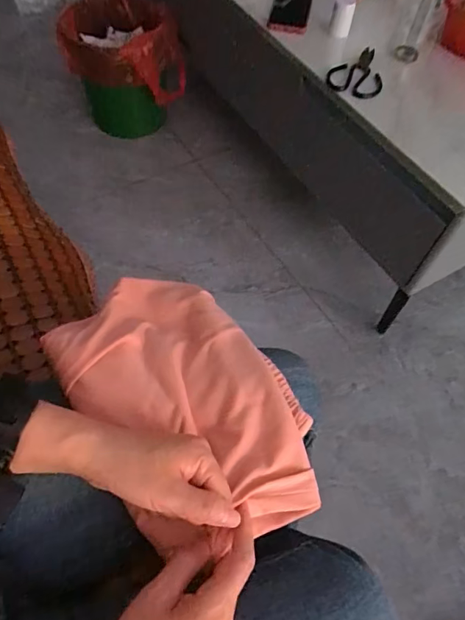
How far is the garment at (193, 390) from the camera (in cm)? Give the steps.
Edge pixels: (121, 278), (261, 536)
True size across the line of sight: about 25.3 cm
Size in pixels = sqrt((261 - 121)^2 + (536 - 278)^2) = 294 px
Focal length: about 440 px
Depth = focal length * true size / size in pixels = 440 * 25.3 / 294 = 37.9 cm
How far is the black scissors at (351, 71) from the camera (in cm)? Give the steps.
Edge pixels: (325, 78), (381, 78)
True size across the line of sight: about 9.8 cm
Size in pixels = 381 - 325 = 56 px
Depth = focal length * true size / size in pixels = 440 * 9.8 / 56 = 77.0 cm
